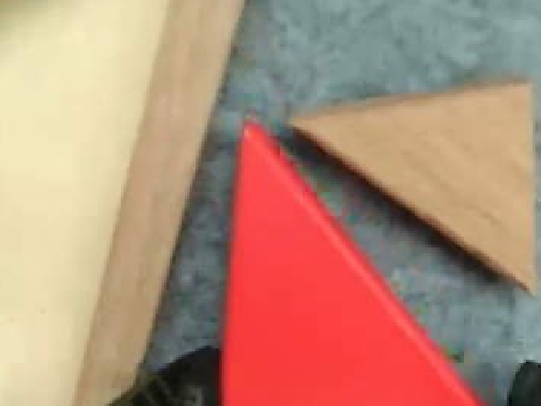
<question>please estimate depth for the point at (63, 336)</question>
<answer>12 cm.</answer>
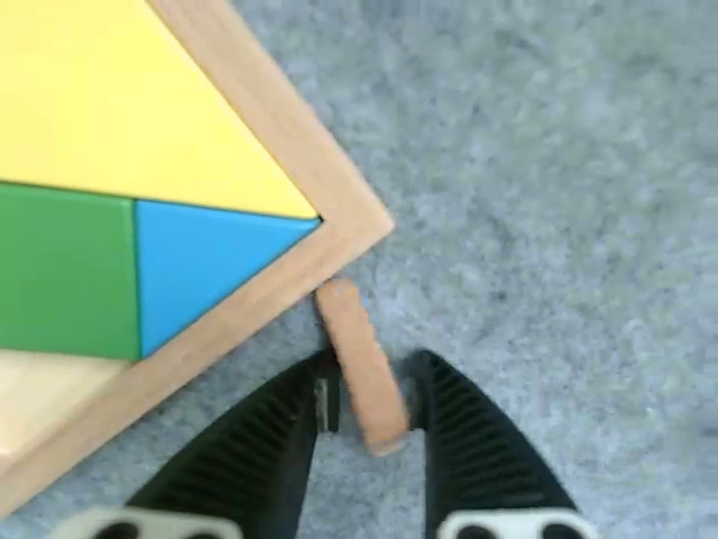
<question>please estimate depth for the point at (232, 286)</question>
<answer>10 cm.</answer>
